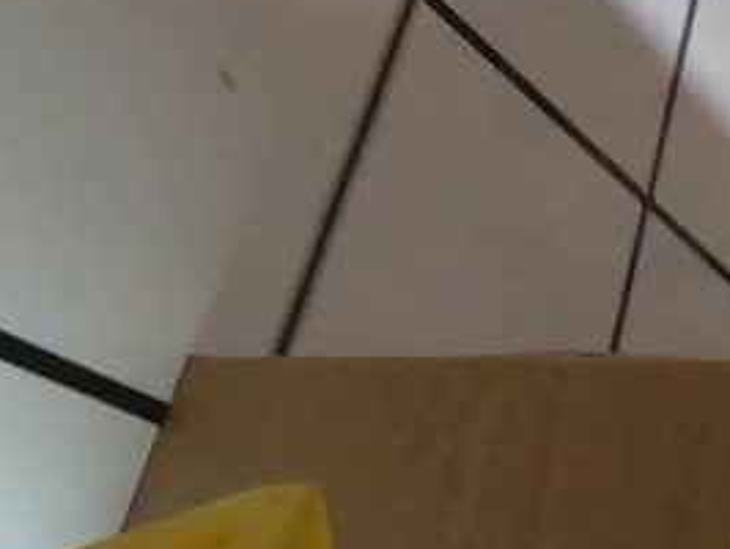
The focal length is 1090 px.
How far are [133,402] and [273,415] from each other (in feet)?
0.090

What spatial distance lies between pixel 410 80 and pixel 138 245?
0.234ft

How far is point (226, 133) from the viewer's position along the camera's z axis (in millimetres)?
194

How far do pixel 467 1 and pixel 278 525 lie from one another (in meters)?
0.174

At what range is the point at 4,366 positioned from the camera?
0.551 ft

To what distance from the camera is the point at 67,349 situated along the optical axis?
175mm

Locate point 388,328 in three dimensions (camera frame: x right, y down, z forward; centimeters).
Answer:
(0.5, 1.0, 22.2)

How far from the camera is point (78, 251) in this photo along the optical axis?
0.576 feet

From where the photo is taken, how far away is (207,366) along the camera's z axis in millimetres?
185

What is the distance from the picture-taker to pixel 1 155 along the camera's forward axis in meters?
0.167

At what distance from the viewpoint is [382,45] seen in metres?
0.220

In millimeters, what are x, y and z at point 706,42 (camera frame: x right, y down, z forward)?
(102, -69, 311)

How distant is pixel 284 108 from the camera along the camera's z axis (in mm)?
203

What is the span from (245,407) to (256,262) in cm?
3.5

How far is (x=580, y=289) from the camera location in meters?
0.267

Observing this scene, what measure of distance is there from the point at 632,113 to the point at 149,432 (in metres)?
0.160

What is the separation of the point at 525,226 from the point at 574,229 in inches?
0.76

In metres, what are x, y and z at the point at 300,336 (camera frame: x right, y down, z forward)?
(-0.011, 0.011, 0.206)
